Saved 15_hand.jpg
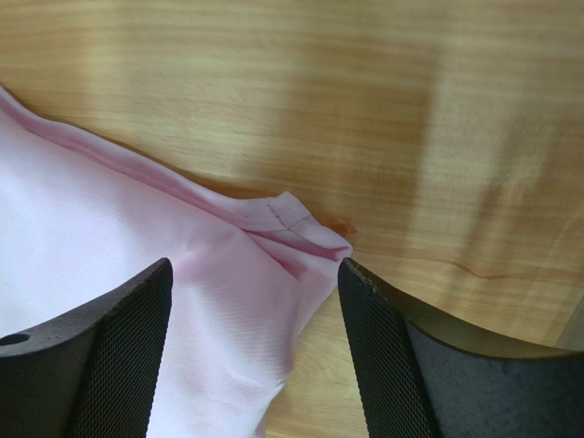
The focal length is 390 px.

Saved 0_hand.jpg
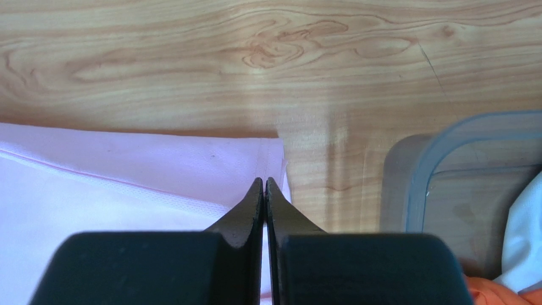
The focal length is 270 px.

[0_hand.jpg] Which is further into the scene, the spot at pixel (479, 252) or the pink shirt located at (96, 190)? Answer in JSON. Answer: {"result": "spot at pixel (479, 252)"}
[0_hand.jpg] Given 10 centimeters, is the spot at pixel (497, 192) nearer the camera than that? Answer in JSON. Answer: {"result": false}
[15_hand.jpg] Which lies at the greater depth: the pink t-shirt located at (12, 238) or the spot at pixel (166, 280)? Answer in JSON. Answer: {"result": "pink t-shirt located at (12, 238)"}
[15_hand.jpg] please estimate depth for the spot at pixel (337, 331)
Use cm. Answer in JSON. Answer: {"result_cm": 19.6}
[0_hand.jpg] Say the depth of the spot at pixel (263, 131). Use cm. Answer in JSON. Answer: {"result_cm": 21.7}
